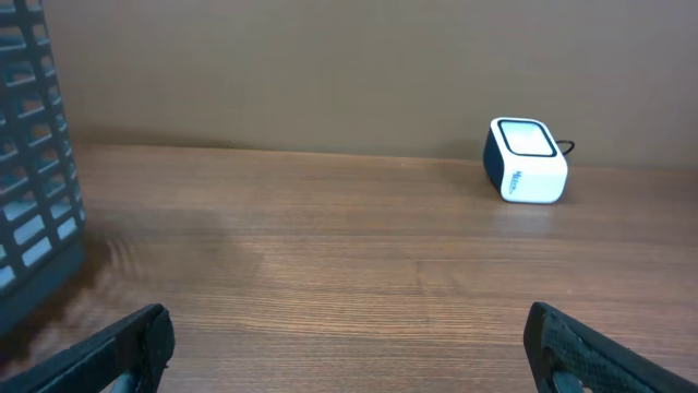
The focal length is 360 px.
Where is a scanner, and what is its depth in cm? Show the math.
Pixel: (526, 159)
Edge pixels: (483, 152), (567, 170)
Apparent size = sqrt((567 - 483)^2 + (170 - 152)^2) = 86 px
Physical size ≈ 11.8 cm
Distance = focal length * physical size / apparent size = 360 * 11.8 / 86 = 49.4 cm
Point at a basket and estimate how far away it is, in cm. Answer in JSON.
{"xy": [33, 197], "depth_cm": 28.2}
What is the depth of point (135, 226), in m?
0.404
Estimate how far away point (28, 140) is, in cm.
27.3
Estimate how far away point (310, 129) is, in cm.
61.5
